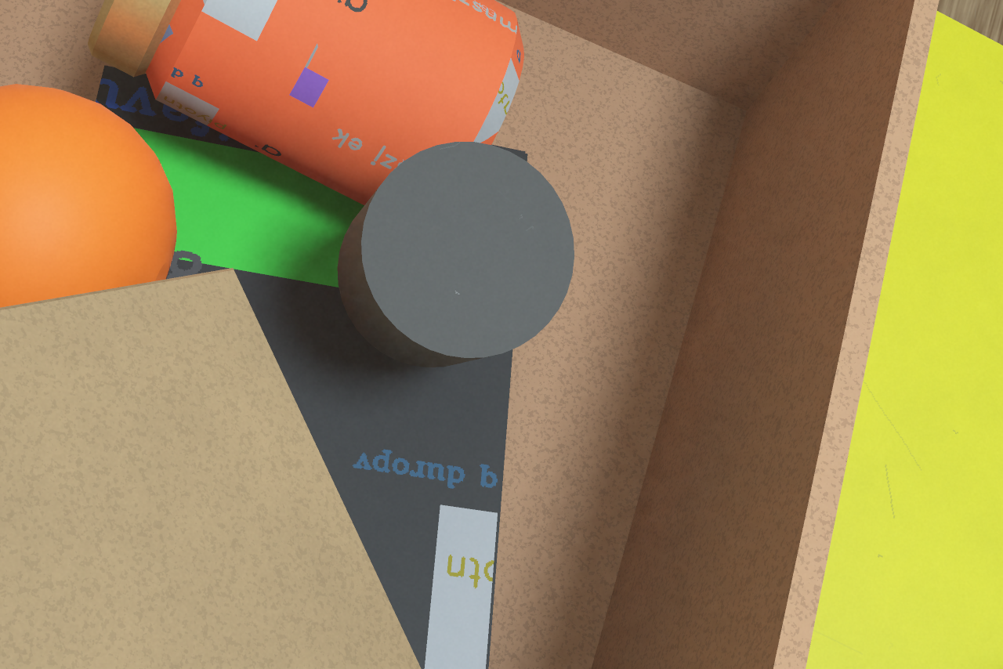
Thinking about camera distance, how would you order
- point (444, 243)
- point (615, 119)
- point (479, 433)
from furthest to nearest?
1. point (615, 119)
2. point (479, 433)
3. point (444, 243)

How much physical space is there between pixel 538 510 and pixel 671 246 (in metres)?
0.099

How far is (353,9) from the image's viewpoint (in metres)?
0.294

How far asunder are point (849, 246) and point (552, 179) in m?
0.136

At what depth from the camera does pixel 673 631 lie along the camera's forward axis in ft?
0.924

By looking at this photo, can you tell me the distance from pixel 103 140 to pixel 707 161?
0.206 meters

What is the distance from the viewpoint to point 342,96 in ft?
0.977

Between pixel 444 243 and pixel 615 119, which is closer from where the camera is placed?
pixel 444 243

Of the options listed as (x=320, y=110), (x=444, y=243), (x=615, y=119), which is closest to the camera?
(x=444, y=243)

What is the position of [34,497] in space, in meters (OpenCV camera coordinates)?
(-0.078, 0.027, 0.208)

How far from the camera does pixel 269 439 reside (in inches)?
9.87

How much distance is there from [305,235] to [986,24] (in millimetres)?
1328

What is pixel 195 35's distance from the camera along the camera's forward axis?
0.942ft

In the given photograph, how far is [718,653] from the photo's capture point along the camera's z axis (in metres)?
0.250

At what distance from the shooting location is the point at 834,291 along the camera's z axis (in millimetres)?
268

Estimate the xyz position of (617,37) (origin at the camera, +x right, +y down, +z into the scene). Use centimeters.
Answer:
(3.8, -9.8, 40.8)

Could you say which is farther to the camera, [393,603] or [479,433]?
[479,433]

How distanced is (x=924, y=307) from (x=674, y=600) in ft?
0.567

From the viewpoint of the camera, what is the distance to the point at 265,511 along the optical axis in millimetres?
242

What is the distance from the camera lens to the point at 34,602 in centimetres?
20.0

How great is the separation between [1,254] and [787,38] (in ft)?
0.797

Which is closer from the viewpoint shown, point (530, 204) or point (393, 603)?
point (530, 204)

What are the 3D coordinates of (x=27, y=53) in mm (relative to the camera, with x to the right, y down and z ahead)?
(-138, -82, 360)
